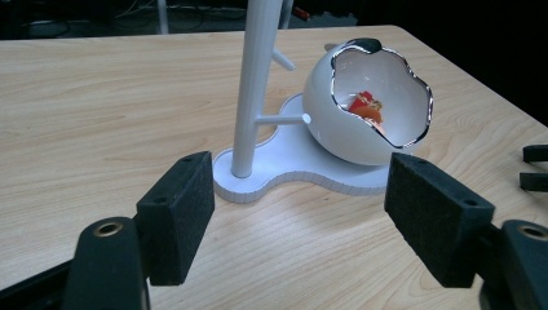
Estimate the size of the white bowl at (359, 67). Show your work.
Physical size ≈ 12.3 cm
Edge pixels: (320, 59), (411, 150)
Size in pixels = √((411 − 320)² + (150 − 59)²) = 129 px
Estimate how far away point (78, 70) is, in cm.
34.7
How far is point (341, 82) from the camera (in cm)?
34.3
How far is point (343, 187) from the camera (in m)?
0.29
